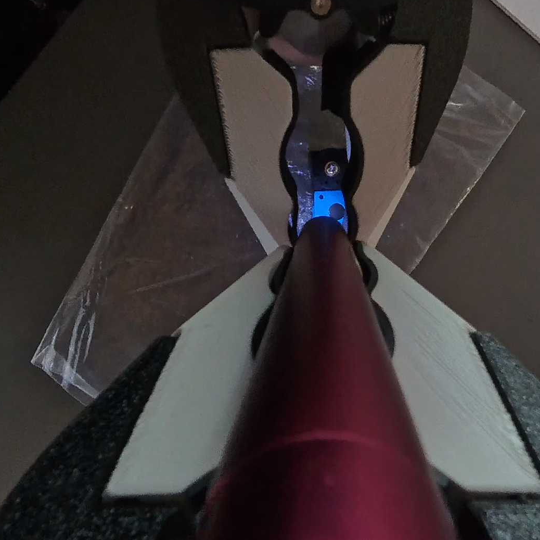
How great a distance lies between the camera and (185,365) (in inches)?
3.46

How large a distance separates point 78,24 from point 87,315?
0.165m

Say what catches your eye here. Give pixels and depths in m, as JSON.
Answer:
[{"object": "smooth magenta aluminium screwdriver", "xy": [316, 441], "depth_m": 0.052}]

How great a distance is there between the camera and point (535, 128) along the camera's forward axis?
0.785ft

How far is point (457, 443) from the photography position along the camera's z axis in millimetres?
65

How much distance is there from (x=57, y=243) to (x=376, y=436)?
0.872 feet

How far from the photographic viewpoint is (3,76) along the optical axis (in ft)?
0.859

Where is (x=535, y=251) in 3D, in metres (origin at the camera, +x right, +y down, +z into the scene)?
(0.174, -0.012, 0.252)

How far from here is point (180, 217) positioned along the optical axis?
26.7cm

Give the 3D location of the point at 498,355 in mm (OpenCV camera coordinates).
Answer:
(48, 18, 81)

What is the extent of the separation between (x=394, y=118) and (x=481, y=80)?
0.450ft

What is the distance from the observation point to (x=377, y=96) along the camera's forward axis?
0.460ft

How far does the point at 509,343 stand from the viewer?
0.265 meters

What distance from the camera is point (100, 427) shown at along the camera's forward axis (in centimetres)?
7.6
